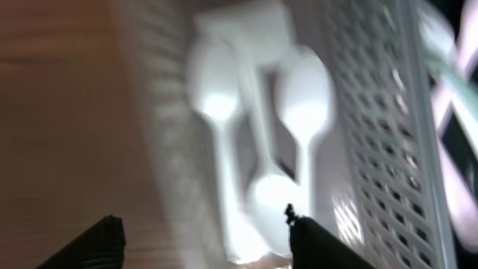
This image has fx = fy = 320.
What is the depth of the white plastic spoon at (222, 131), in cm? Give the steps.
Real span ≈ 17.7 cm
Edge pixels: (203, 37), (250, 261)
Apparent span = sqrt((250 - 203)^2 + (261 - 37)^2) = 229 px
Depth = focal length * real span / apparent span = 320 * 17.7 / 229 = 24.7 cm
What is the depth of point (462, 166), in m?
0.226
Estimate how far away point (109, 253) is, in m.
0.085
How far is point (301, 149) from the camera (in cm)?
23.9
